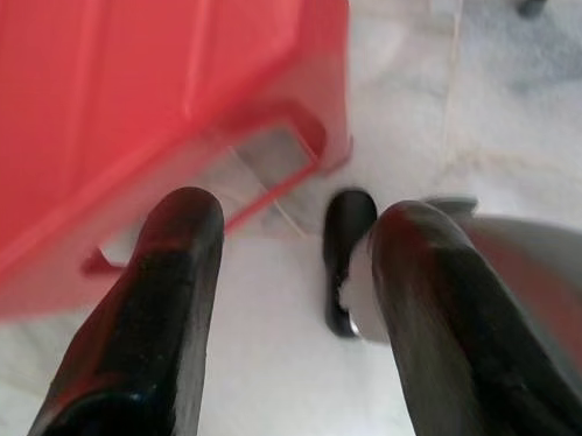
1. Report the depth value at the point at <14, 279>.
Roughly 241 millimeters from the viewpoint.
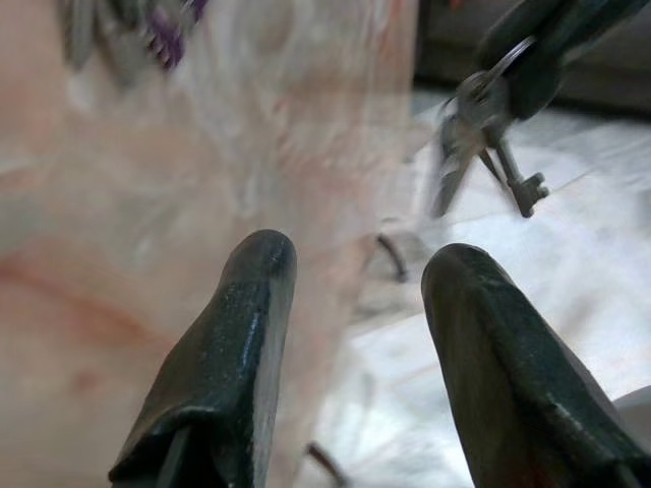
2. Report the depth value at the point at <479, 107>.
Roughly 169 millimeters from the viewpoint.
